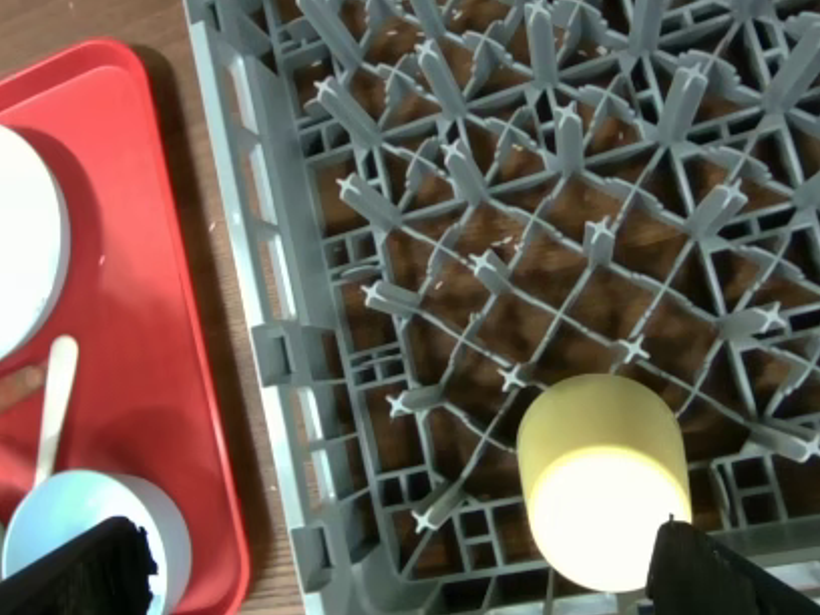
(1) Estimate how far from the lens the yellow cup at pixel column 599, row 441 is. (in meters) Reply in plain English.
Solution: Seen from the camera, the yellow cup at pixel column 599, row 441 lies at a depth of 0.232 m.
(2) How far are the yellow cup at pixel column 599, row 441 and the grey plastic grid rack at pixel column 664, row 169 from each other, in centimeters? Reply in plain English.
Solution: The estimated distance from the grey plastic grid rack at pixel column 664, row 169 to the yellow cup at pixel column 599, row 441 is 18.4 cm.
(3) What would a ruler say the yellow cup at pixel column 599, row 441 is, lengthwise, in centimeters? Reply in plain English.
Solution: Tip to tip, the yellow cup at pixel column 599, row 441 measures about 8.7 cm.
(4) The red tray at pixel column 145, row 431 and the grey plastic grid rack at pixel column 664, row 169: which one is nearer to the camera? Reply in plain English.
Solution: Between the red tray at pixel column 145, row 431 and the grey plastic grid rack at pixel column 664, row 169, the lens is nearest to the grey plastic grid rack.
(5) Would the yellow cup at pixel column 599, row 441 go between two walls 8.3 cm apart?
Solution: yes
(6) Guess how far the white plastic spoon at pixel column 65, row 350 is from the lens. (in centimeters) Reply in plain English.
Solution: The camera sees the white plastic spoon at pixel column 65, row 350 at a depth of 45.1 cm.
